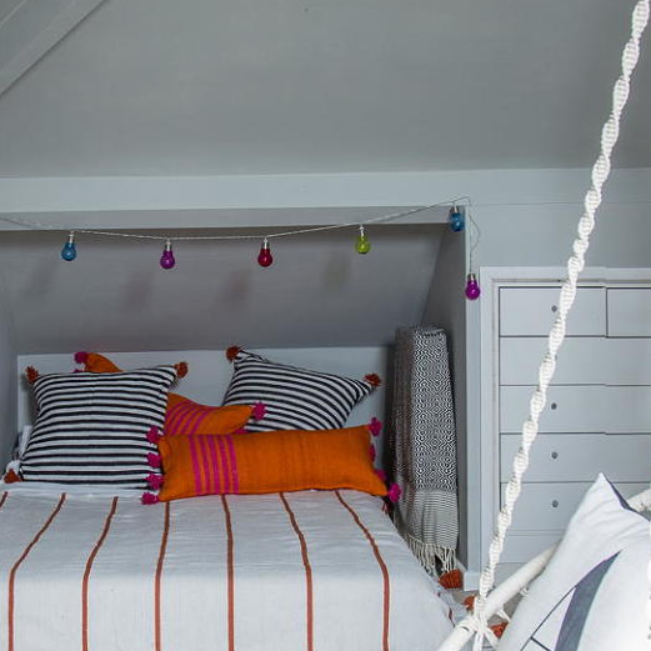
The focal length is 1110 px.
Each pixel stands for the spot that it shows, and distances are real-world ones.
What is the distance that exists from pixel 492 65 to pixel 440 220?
722 mm

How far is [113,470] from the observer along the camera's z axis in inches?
166

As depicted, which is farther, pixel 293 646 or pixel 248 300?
pixel 248 300

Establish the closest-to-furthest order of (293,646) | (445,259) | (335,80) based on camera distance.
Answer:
(293,646)
(335,80)
(445,259)

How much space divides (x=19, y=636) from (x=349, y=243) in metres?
2.03

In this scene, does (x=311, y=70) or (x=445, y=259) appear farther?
(x=445, y=259)

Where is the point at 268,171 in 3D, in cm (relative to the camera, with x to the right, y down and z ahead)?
(-20, -54, 397)

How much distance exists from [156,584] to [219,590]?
172 mm

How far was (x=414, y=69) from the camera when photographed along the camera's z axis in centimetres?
349

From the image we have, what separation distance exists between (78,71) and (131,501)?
4.97 ft

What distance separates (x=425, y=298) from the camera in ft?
15.2

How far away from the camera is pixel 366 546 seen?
10.6 feet

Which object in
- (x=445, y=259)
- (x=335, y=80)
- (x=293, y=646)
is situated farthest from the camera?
(x=445, y=259)

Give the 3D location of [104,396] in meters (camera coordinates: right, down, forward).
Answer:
(-0.88, 0.28, 4.41)

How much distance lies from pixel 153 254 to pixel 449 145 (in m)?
1.22

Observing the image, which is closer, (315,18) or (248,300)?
(315,18)

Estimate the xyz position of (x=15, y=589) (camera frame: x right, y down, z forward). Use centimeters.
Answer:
(-84, 72, 296)

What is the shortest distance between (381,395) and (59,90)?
81.9 inches

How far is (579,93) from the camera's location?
3618mm

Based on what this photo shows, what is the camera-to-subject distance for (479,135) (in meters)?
3.83

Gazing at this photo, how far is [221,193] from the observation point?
13.1 feet

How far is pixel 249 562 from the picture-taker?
3.11m

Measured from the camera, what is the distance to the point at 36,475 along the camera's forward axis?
4254 millimetres
